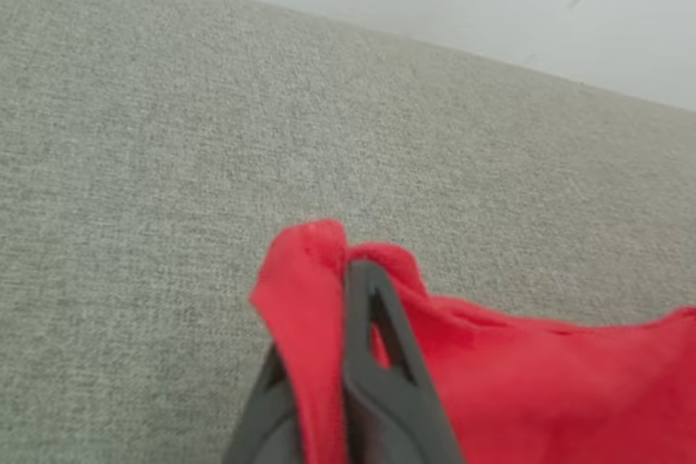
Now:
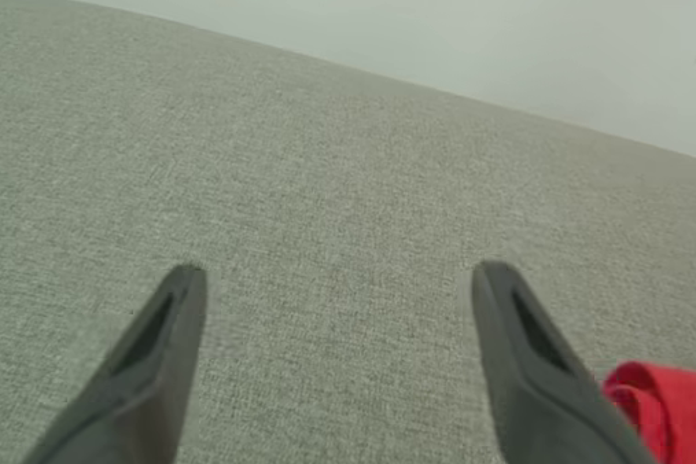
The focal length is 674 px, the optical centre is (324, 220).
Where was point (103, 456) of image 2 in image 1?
on the gripper
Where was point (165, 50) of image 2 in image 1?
out of view
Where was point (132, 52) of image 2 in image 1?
out of view
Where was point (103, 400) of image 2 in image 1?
on the gripper
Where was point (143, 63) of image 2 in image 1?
out of view
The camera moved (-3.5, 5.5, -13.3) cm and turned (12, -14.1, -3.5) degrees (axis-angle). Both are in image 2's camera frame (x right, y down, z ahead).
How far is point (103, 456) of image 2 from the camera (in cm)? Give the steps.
Same point in image 1: it moves with the camera, so can't triangulate
Depth by eye ≈ 7.4 cm
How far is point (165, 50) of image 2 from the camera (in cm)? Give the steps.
Same point in image 1: out of view, so can't triangulate
Depth by eye ≈ 38.5 cm
